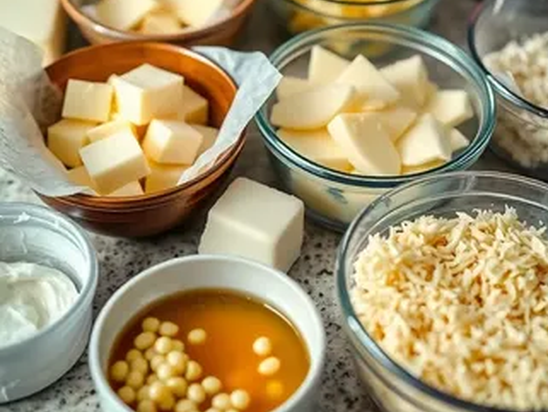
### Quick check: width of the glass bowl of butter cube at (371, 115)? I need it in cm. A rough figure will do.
About 13 centimeters.

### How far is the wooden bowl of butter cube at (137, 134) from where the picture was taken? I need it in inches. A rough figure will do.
About 36 inches.

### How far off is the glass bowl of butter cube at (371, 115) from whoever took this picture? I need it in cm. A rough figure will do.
About 91 centimeters.

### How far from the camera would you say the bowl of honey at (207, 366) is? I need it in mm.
About 814 millimeters.

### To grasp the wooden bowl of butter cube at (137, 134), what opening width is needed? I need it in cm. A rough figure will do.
About 11 centimeters.

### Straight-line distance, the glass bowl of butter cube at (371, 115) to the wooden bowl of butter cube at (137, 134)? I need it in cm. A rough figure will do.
About 13 centimeters.

